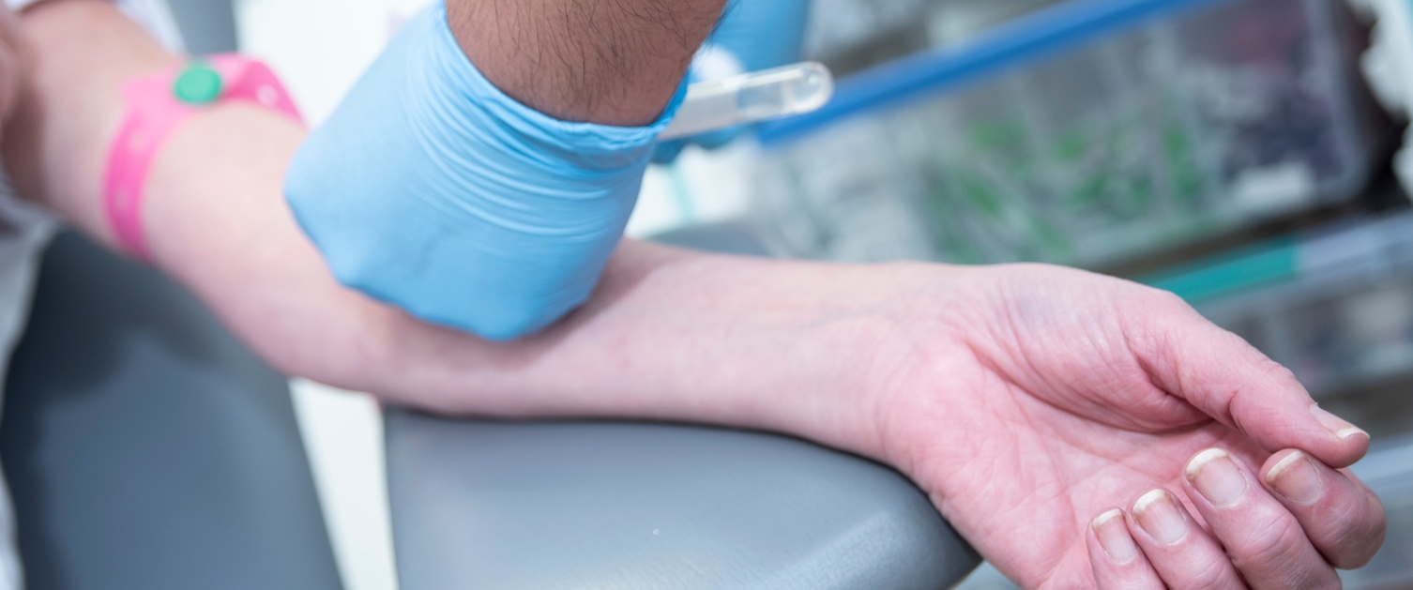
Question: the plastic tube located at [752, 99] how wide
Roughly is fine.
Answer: approx. 2 centimeters

